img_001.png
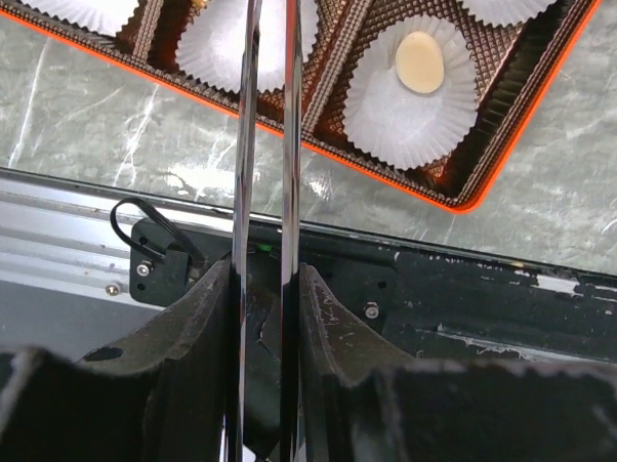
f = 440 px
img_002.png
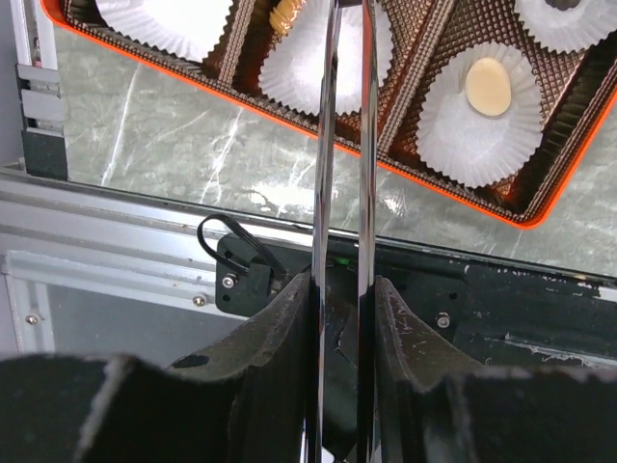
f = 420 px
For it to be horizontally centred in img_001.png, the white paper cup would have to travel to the left.
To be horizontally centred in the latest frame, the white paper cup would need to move left.
